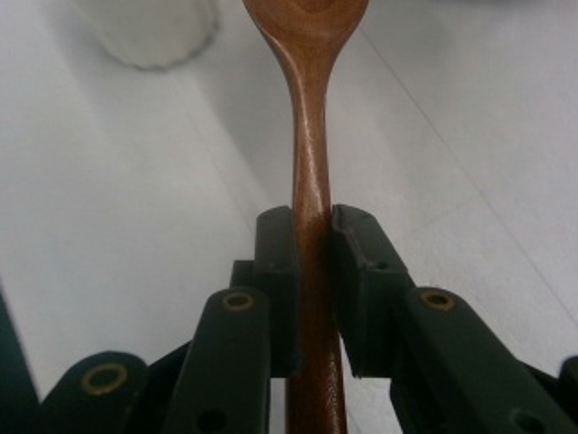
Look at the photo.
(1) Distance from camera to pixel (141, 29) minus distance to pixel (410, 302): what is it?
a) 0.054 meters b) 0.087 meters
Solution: b)
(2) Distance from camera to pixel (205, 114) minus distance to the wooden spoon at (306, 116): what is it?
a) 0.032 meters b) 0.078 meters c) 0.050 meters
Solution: b)
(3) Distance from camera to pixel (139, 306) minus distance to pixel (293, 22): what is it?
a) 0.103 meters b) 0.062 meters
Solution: b)
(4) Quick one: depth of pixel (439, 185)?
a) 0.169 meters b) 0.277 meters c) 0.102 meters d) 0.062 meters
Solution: a)
